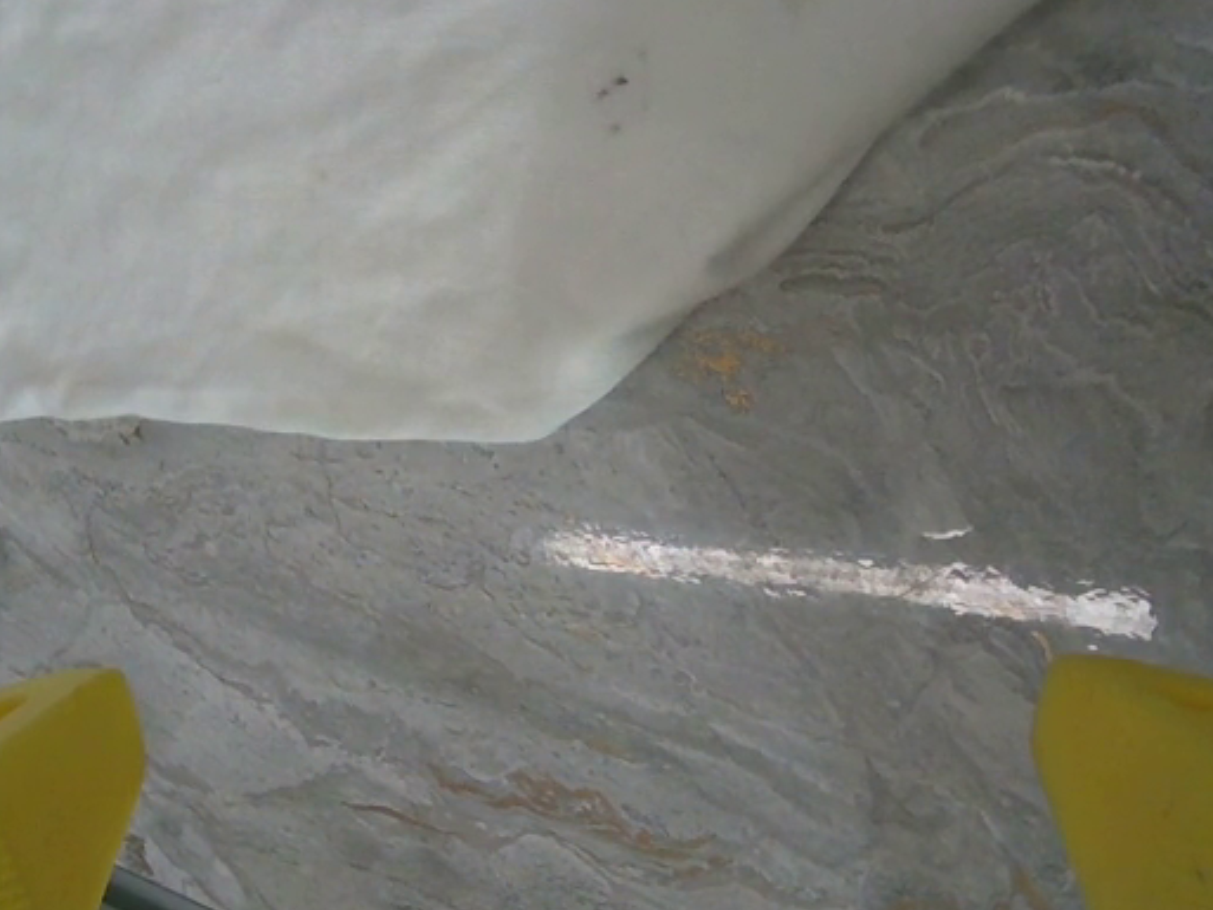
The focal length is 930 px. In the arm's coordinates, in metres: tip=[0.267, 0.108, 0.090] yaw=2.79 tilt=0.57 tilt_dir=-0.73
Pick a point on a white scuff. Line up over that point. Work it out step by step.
White scuff: at (982, 592)
Going straight down, the gripper lands at: (817, 466)
Offset right in the image ~ 0.028 m
Offset up in the image ~ -0.018 m
Image right, in the arm's axes = (cos(yaw), sin(yaw)) = (cos(2.79), sin(2.79)) = (-0.939, 0.344)
Image up, in the arm's axes = (-sin(yaw), cos(yaw)) = (-0.344, -0.939)
Move = offset right * image right + offset up * image up = 0.028 * (-0.939, 0.344) + (-0.018) * (-0.344, -0.939) = (-0.020, 0.027) m
Goal = tip + move = (0.267, 0.108) + (-0.020, 0.027) = (0.247, 0.135) m
Length of the move = sqrt((-0.020)**2 + 0.027**2) = 0.034 m
Lined up before the move (within 0.02 m)? 0.034 >= 0.02, so no
